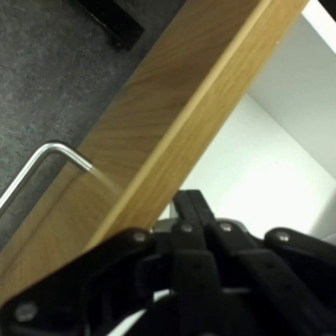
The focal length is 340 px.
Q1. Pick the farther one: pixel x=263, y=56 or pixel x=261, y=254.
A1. pixel x=263, y=56

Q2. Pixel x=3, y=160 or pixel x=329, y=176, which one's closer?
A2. pixel x=329, y=176

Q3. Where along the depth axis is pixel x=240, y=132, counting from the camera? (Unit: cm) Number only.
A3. 30.9

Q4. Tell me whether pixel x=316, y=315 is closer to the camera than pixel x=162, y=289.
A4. Yes

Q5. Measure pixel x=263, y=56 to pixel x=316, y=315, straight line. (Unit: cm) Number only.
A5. 11.1

